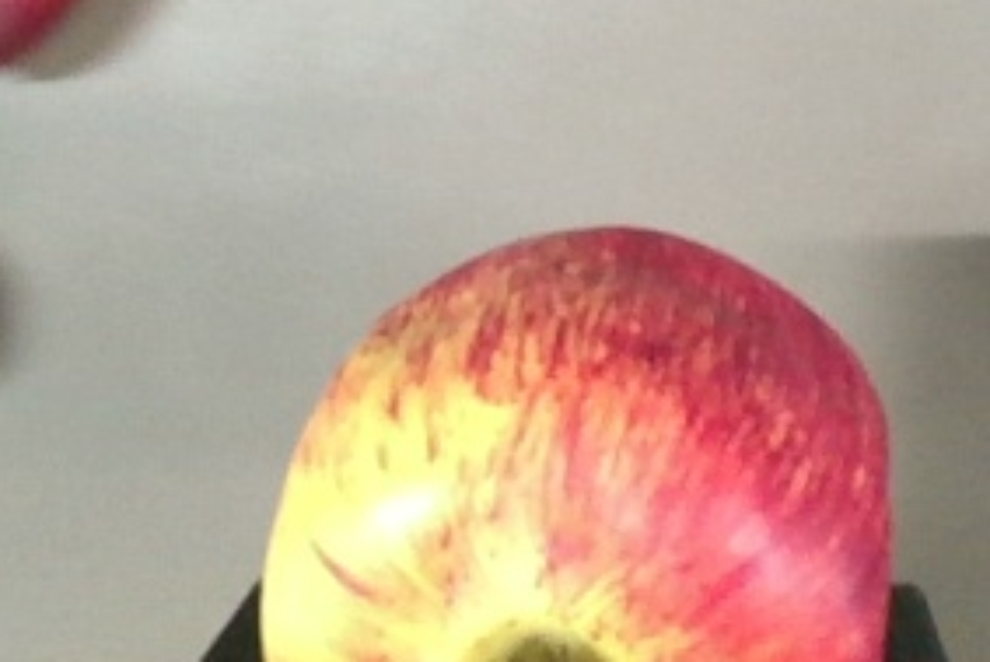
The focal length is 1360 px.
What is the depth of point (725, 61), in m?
0.39
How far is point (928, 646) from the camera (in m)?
0.14
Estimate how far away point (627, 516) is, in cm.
12.0
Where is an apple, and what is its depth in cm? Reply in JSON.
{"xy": [575, 583], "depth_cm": 12.0}
